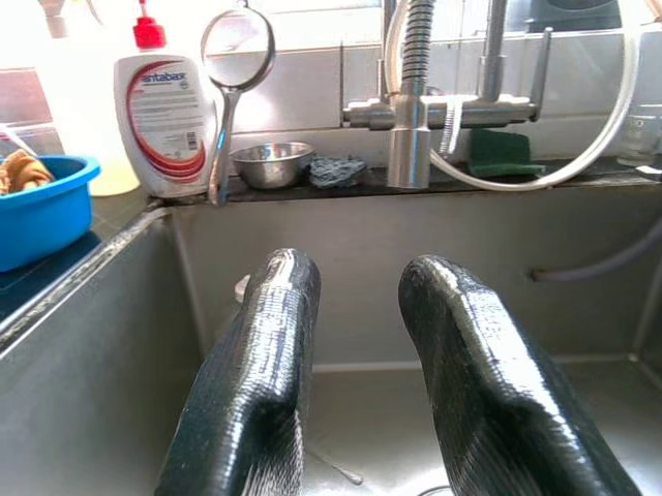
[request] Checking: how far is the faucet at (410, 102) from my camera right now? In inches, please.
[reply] about 8.9 inches
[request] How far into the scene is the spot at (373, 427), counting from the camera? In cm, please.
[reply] about 43.9 centimetres
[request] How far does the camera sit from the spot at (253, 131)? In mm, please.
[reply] about 440 millimetres
